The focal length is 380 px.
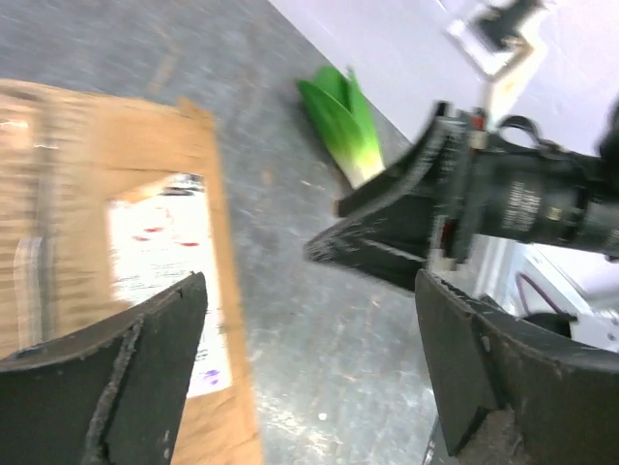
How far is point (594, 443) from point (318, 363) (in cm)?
39.6

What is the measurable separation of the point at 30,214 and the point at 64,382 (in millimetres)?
153

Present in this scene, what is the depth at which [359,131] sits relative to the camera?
503mm

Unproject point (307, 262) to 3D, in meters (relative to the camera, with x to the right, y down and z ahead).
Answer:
(-0.011, 0.036, 0.474)

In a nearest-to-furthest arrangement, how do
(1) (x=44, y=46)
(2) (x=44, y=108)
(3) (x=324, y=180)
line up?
(2) (x=44, y=108) → (1) (x=44, y=46) → (3) (x=324, y=180)

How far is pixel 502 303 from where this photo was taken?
2.098 ft

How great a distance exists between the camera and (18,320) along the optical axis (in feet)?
0.54

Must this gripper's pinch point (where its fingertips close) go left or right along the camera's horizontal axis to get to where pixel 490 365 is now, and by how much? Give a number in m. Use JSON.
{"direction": "right", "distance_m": 0.042}

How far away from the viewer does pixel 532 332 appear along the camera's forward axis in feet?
0.29

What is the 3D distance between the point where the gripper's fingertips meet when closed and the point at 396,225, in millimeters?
86

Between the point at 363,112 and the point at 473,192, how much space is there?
346 mm

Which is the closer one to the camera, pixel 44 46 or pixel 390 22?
pixel 44 46

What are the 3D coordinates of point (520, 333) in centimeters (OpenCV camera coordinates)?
(4.7, 2.3, 8.7)

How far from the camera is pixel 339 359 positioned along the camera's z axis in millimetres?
450

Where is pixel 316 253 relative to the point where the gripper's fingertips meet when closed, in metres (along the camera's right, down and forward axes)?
(0.003, -0.007, 0.092)

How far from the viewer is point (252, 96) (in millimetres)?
523

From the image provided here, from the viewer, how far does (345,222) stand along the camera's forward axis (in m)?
0.23

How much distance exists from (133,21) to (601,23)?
58.8 cm

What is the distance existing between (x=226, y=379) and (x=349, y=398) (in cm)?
27.9

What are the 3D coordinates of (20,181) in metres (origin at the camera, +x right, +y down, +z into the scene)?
(-0.144, -0.025, 0.184)

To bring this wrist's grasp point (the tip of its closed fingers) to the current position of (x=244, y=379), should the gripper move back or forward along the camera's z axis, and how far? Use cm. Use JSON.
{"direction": "forward", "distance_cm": 5.6}

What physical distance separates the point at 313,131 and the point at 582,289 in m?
0.64

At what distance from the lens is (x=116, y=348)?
3.26 inches

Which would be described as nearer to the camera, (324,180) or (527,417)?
(527,417)

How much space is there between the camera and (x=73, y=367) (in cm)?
6.8

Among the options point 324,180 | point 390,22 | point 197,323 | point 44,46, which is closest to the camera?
point 197,323

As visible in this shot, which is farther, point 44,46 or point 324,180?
point 324,180
